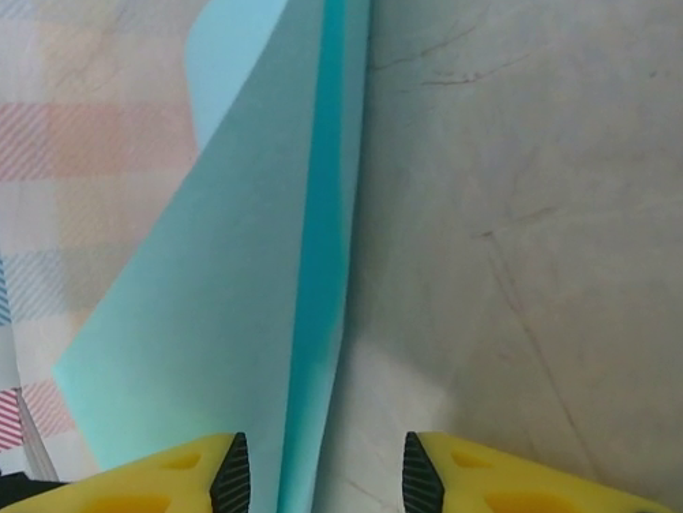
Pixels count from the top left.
The turquoise paper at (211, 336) closer than 0.7 in to the fingertips? Write 1 for yes and 0 for no. -> 0
